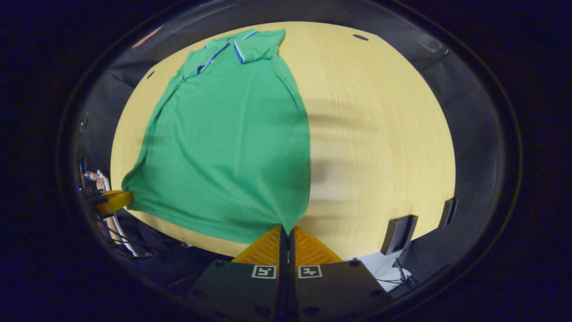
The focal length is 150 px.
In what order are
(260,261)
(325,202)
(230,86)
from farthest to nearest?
(230,86)
(325,202)
(260,261)

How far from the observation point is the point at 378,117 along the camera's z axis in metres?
0.18

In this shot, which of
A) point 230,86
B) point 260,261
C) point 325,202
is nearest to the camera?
point 260,261

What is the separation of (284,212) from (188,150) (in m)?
0.18

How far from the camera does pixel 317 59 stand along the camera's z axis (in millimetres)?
198

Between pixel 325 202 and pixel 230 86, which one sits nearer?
pixel 325 202

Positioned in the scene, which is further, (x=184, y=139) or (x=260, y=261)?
(x=184, y=139)

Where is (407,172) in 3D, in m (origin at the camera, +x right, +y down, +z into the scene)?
(0.189, 0.013, 0.164)

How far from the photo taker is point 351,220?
166 mm

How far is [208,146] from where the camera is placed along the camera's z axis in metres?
0.19

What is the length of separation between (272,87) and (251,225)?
0.23 meters

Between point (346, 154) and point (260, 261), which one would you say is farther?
point (346, 154)

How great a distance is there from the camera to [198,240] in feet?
0.59

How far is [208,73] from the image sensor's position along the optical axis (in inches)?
7.95

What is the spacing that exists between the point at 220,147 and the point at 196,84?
0.595ft

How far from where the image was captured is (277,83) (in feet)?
0.63

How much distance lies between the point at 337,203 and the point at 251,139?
147 millimetres

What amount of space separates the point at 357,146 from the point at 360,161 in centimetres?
2.2

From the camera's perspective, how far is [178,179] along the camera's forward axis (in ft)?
0.61

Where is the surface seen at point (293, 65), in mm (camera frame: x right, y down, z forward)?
(13, -202, 197)

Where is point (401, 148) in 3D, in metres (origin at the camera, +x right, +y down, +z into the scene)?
(0.180, -0.029, 0.168)

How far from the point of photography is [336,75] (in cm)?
19.0

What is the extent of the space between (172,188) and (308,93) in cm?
28.4
